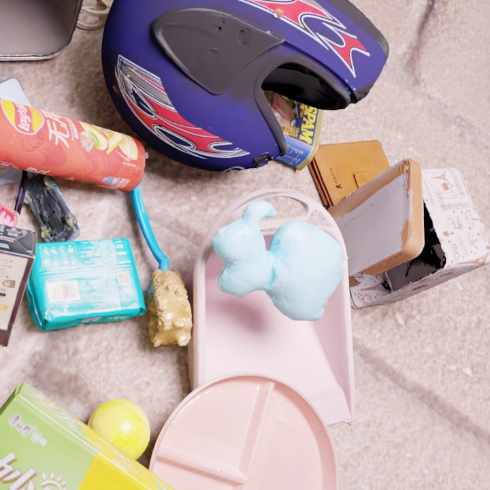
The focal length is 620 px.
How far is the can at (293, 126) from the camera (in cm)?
88.3
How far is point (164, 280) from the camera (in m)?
0.71
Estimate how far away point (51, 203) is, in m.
0.70
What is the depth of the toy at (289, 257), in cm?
66.8
